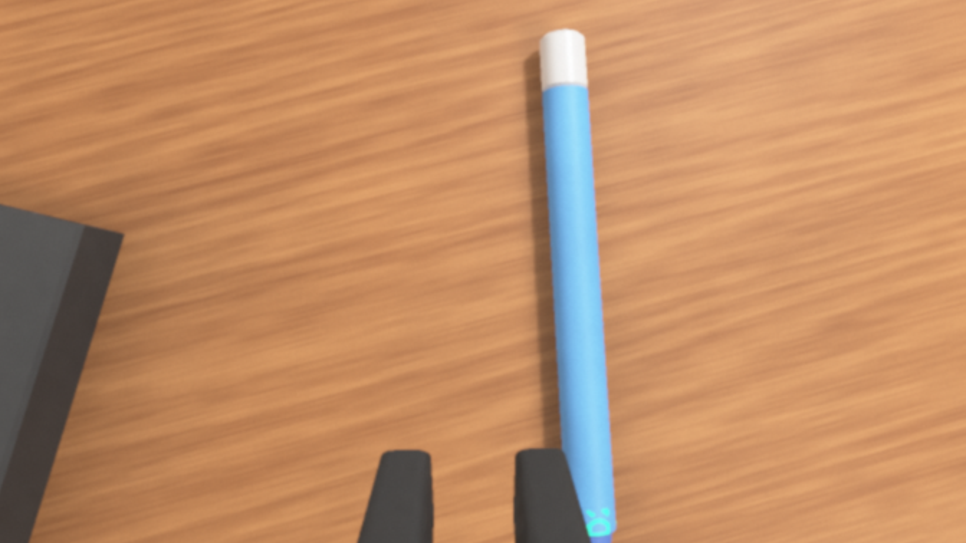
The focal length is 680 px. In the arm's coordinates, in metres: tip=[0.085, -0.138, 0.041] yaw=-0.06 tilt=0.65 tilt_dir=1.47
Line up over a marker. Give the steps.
Marker: pixel (577, 285)
Where the gripper would land if lowered vertically: (465, 410)
Offset right in the image ≈ 0.026 m
Offset up in the image ≈ 0.031 m
Image right, in the arm's axes = (cos(yaw), sin(yaw)) = (cos(-0.06), sin(-0.06)) = (0.998, -0.060)
Image up, in the arm's axes = (-sin(yaw), cos(yaw)) = (0.060, 0.998)
Move = offset right × image right + offset up × image up = 0.026 × (0.998, -0.060) + 0.031 × (0.060, 0.998) = (0.028, 0.029) m
New position = tip + move = (0.085, -0.138) + (0.028, 0.029) = (0.113, -0.109) m
Length of the move = √(0.028² + 0.029²) = 0.040 m
Lined up to begin with (within 0.02 m)? 0.040 ≥ 0.02, so no
